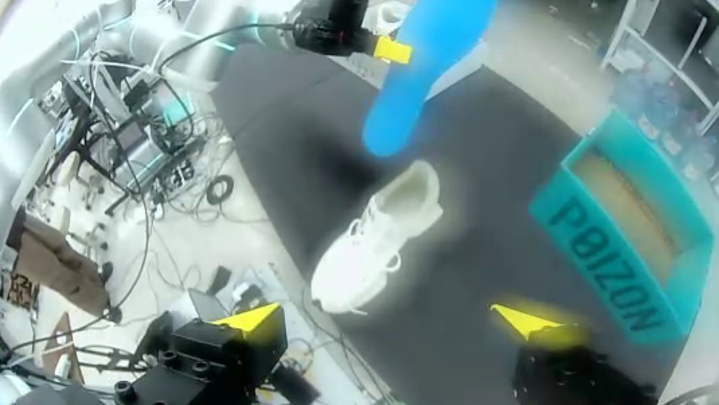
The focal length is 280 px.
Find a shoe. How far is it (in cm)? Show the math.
Location: (374, 236)
Opposite edges: (321, 308), (436, 174)
Size in the image = √((436 − 321)² + (308 − 174)²) = 177 px
Real size ≈ 27.7 cm
Depth = focal length × real size / size in the image = 280 × 27.7 / 177 = 43.8 cm
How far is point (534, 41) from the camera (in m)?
2.188
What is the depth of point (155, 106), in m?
1.583
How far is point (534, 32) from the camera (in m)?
2.265
